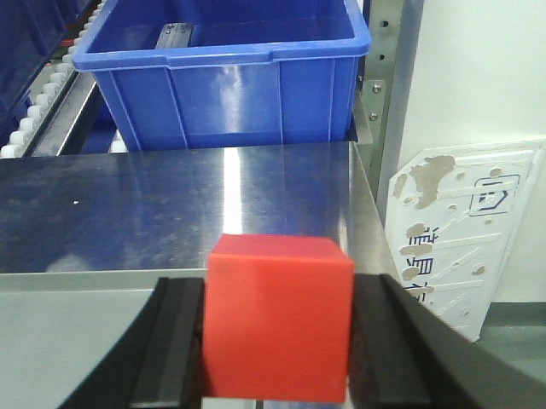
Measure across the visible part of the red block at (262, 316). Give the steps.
Real size ≈ 3.2 cm
Edge pixels: (205, 313), (350, 321)
Size in pixels = √((350 - 205)² + (321 - 313)²) = 145 px
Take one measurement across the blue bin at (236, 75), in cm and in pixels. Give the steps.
Real size ≈ 31.7 cm
Edge pixels: (95, 75), (355, 75)
Size in pixels = 355 - 95 = 260 px
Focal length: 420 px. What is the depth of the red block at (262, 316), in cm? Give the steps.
Distance = focal length · real size / size in pixels = 420 · 3.2 / 145 = 9.3 cm
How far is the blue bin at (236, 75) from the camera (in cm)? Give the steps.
Distance = focal length · real size / size in pixels = 420 · 31.7 / 260 = 51.2 cm
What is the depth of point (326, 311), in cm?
9.5
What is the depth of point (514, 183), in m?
0.918
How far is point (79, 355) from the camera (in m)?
0.339
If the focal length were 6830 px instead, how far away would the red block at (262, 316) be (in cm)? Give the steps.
Distance = focal length · real size / size in pixels = 6830 · 3.2 / 145 = 150.7 cm
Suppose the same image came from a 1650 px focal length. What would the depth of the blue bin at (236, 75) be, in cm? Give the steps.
Distance = focal length · real size / size in pixels = 1650 · 31.7 / 260 = 201.2 cm
